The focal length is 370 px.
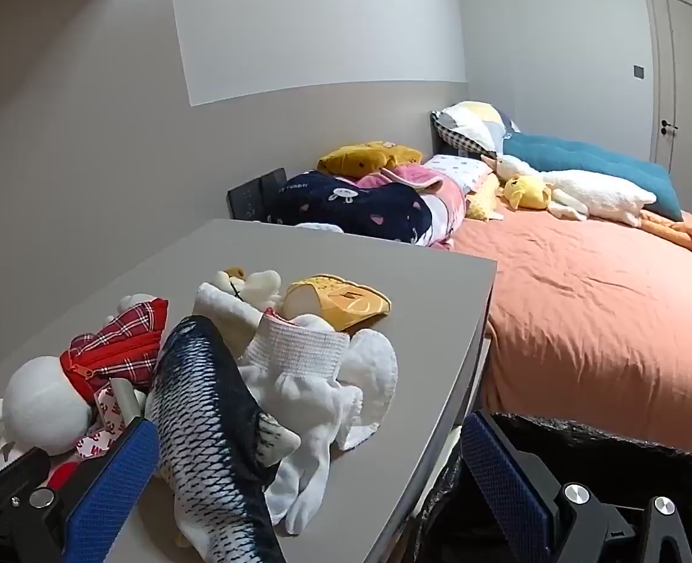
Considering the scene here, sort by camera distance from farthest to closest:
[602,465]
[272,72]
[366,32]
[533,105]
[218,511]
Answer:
[533,105]
[366,32]
[272,72]
[602,465]
[218,511]

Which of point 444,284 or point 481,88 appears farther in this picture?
point 481,88

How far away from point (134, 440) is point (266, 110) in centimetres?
75.6

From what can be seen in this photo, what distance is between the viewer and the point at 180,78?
508 mm

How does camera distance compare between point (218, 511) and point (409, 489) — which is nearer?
point (218, 511)

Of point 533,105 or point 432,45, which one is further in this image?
point 533,105

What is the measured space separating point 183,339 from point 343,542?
0.589 feet

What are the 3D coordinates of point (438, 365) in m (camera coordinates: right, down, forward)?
(0.078, 0.069, 0.295)

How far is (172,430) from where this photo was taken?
0.609 ft

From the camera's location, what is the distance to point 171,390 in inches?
8.35

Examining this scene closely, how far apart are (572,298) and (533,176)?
2.513 feet

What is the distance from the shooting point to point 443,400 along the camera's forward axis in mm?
264

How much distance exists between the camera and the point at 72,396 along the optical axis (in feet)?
0.703

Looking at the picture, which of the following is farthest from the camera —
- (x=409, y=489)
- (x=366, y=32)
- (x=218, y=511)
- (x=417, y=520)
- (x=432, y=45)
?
(x=432, y=45)

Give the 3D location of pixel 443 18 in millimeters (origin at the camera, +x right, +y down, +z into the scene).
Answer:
(639, -1634, 1787)

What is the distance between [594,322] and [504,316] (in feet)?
0.836

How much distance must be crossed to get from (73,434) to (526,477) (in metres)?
0.297

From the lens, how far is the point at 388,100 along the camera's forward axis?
4.023ft

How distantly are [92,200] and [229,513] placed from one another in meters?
0.478

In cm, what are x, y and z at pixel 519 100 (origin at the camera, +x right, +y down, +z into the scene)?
(135.1, -140.2, 234.5)

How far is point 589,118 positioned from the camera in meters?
2.136

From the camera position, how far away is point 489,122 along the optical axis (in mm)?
1741

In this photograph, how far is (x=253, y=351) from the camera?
0.850 feet
